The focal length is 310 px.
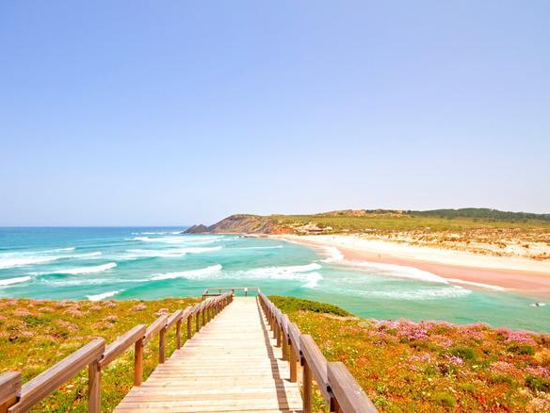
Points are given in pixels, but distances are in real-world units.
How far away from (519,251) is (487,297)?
103 feet

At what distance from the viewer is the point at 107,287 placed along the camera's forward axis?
109 ft

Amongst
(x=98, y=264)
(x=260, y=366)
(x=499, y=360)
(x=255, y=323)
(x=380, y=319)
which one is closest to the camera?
(x=260, y=366)

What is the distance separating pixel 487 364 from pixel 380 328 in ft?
15.4

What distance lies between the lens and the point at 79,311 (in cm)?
1785

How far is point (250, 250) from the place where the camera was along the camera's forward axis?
2985 inches

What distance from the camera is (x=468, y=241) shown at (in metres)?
63.4

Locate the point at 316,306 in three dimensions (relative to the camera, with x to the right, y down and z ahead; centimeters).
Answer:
(272, 662, 2052)

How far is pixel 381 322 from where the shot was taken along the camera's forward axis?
48.1 feet

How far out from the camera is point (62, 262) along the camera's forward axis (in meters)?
52.2

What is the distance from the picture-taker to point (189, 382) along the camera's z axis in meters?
5.80

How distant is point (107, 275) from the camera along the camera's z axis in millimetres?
40277

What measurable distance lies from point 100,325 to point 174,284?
20.7m

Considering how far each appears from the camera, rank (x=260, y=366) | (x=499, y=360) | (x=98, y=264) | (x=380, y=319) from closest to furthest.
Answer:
1. (x=260, y=366)
2. (x=499, y=360)
3. (x=380, y=319)
4. (x=98, y=264)

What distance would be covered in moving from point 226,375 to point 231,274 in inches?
1424

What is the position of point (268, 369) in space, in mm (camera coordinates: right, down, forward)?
(-139, 3481, 6641)

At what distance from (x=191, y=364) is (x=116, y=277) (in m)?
37.3

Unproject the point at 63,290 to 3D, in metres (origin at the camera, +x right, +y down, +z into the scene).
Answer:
(-21.76, 8.72, 31.25)

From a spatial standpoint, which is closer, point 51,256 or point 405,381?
point 405,381

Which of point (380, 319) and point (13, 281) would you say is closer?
point (380, 319)

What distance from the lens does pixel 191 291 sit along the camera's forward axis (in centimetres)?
3132

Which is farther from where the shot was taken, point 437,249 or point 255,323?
point 437,249

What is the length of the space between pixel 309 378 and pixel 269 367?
2676mm
